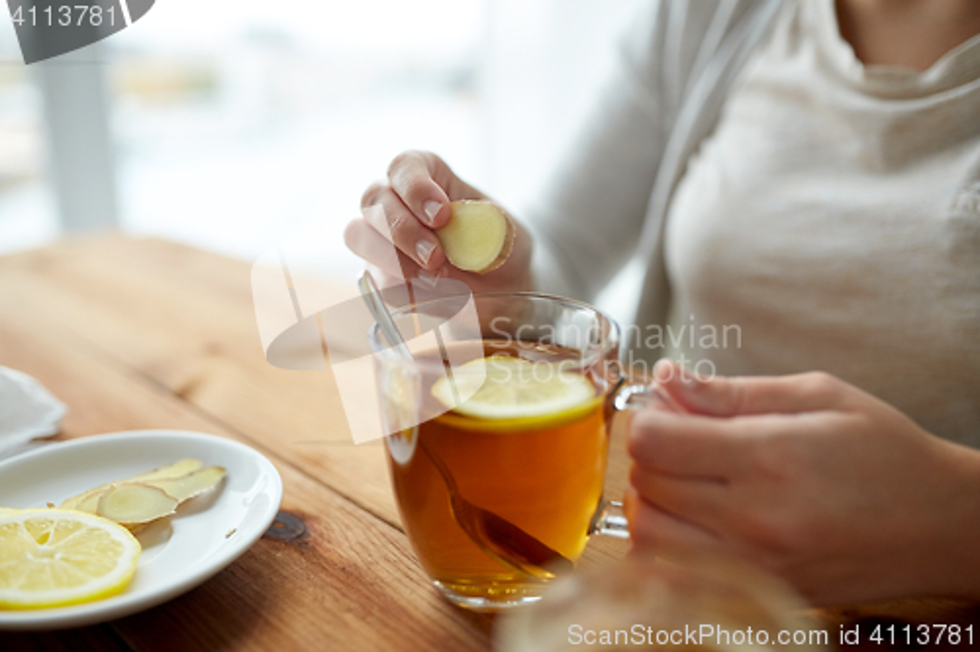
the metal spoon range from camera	0.338 m
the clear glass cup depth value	0.329 m
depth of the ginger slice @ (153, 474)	0.411 m
